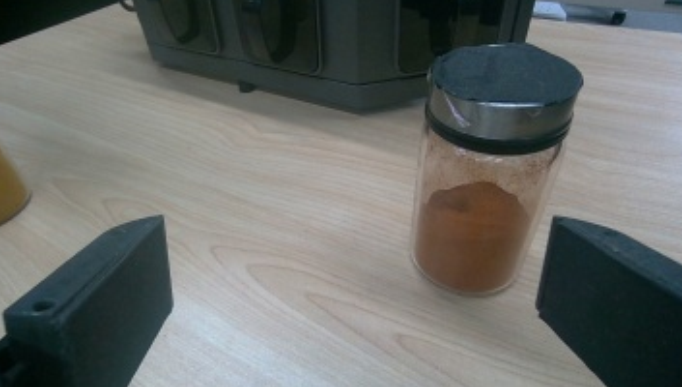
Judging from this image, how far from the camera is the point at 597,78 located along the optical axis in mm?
430

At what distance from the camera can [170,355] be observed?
20.3 cm

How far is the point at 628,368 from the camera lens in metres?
0.080

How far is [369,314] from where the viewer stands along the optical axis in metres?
0.221

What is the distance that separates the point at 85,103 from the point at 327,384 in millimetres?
377

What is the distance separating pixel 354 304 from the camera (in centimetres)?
22.7

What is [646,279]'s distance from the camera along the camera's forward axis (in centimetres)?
7.5

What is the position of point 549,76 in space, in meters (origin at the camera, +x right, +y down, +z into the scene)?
(0.084, -0.047, 0.176)

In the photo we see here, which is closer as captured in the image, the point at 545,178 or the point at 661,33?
the point at 545,178

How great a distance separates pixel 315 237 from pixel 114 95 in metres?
0.297

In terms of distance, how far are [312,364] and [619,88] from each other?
394mm

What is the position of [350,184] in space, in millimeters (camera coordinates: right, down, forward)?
(6, -6, 307)

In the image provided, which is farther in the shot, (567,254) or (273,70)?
(273,70)

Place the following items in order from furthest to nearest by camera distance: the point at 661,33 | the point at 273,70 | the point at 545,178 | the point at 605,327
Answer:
1. the point at 661,33
2. the point at 273,70
3. the point at 545,178
4. the point at 605,327

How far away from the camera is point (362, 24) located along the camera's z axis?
0.329 meters

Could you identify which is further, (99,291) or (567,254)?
(567,254)

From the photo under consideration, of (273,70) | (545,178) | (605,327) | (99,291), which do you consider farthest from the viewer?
(273,70)

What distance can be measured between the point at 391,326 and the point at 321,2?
0.250 metres

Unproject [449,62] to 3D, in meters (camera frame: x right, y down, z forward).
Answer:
(0.047, -0.057, 0.190)

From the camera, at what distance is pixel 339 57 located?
354 mm

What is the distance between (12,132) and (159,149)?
0.151 meters

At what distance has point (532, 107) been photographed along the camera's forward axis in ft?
0.530

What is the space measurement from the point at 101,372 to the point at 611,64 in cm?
52.5
